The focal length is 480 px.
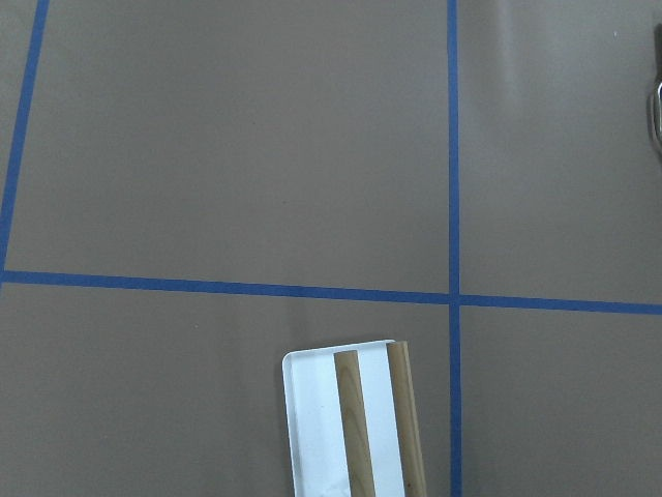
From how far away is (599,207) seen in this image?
0.485 meters

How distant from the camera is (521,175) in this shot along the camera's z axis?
0.480 metres

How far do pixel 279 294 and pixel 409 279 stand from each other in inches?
4.72

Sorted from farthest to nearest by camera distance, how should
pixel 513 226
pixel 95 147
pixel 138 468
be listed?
pixel 513 226 → pixel 95 147 → pixel 138 468

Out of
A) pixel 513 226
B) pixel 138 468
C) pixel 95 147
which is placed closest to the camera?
pixel 138 468

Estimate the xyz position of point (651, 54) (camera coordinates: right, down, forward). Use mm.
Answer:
(353, -218, 528)

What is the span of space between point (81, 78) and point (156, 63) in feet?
0.224

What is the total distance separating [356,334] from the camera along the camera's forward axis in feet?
1.410

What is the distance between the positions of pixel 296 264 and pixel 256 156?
0.107 metres

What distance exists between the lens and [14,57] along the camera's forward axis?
0.433 metres

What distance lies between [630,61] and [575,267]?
0.245m

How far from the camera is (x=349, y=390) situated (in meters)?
0.291

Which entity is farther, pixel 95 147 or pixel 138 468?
pixel 95 147

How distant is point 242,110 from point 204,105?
0.116 ft

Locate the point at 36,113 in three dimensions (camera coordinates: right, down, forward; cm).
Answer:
(-26.2, -12.3, 42.7)

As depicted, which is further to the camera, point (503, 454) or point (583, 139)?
point (583, 139)

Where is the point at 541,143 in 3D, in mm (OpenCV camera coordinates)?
(213, -110, 489)

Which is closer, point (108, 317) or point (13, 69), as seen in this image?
point (108, 317)

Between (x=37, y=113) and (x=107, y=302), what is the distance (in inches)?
7.18

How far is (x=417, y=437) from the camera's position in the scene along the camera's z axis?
32.0 cm

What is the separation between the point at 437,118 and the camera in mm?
478

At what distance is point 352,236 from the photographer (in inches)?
17.54

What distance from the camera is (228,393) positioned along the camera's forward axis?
40.6 cm
